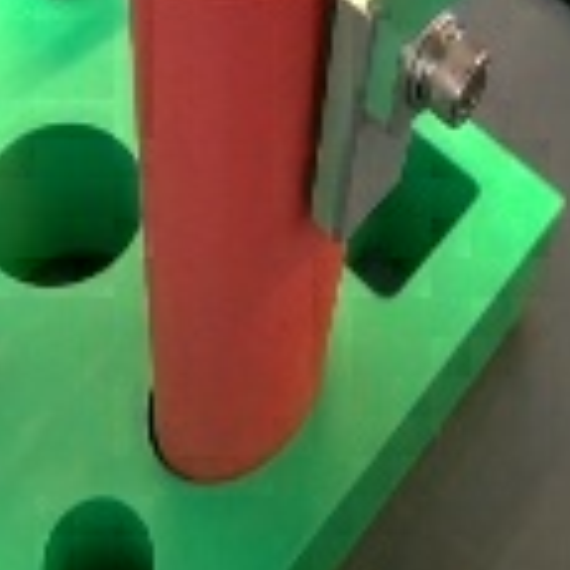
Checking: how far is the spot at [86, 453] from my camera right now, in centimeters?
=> Approximately 19.9 cm.
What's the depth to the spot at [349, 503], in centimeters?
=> Approximately 21.3 cm.
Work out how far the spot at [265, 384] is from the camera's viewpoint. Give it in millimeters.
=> Approximately 174 mm.
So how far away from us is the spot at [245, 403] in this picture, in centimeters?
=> Approximately 17.6 cm.
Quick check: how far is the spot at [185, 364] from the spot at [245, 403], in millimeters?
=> Approximately 15 mm.
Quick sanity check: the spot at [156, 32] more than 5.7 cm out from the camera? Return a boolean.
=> True
